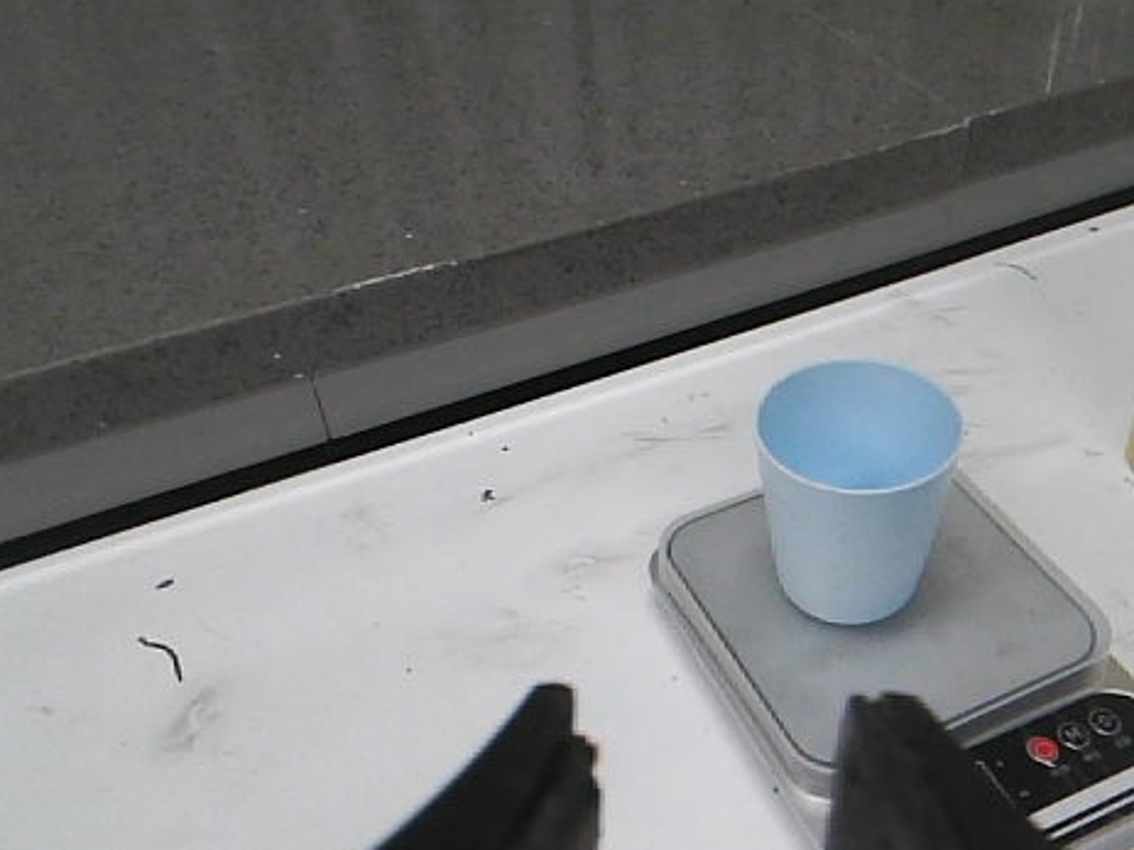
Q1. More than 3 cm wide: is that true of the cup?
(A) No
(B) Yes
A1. (B)

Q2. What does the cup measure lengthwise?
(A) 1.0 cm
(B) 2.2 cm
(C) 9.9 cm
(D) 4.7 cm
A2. (C)

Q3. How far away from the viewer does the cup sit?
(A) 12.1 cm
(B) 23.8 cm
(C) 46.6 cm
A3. (C)

